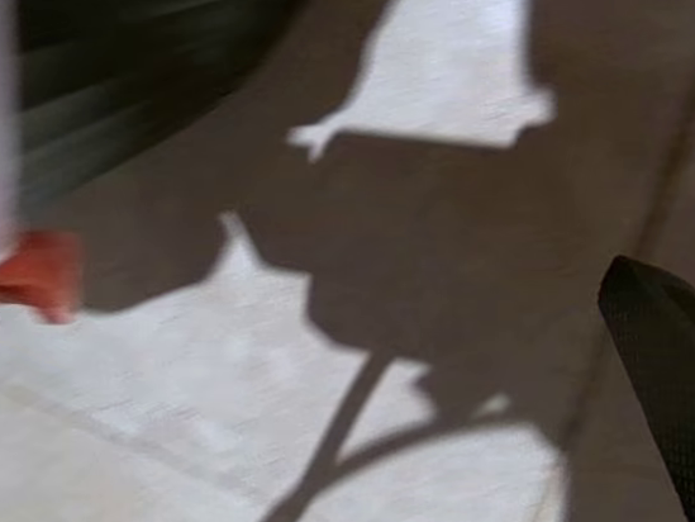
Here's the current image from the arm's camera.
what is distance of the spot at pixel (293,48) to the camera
20.2 cm

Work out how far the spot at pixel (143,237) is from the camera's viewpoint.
23.5 cm

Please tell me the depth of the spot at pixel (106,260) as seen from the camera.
24.0 cm

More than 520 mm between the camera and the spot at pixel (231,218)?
no

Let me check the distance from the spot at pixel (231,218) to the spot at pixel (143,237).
3.0 cm

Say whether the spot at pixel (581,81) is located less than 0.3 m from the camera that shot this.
yes

